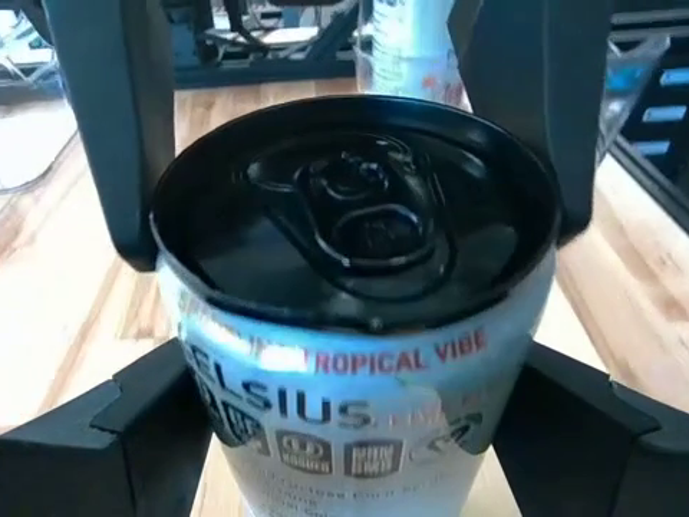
Is the surface at [507, 441] nearer to the point the photo was taken from than the surface at [610, 428]? (yes/no)
=> No.
What's the z-distance of the surface at [282, 185] from the camera (centimetres)? Number only.
=> 7.7
Range to the surface at [188, 454] (centimetres)? Number only.
=> 7.9
please estimate depth for the surface at [157, 378]
In centimetres, please. Number only.
=> 7.2
The surface at [352, 408] is how far from the camera (centimetres)? Number only.
=> 6.0
